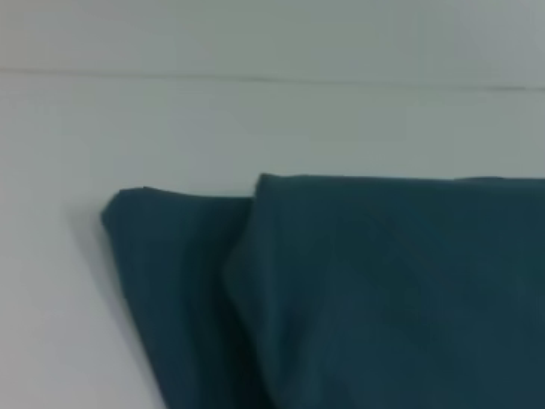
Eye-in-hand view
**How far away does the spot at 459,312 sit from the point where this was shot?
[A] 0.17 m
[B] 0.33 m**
[B] 0.33 m

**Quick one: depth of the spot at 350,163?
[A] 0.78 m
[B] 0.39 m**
[B] 0.39 m

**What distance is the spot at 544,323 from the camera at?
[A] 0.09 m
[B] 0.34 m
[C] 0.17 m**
[B] 0.34 m

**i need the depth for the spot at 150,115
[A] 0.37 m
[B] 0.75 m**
[A] 0.37 m

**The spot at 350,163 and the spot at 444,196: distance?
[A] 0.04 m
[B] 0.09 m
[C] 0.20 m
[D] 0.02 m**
[A] 0.04 m

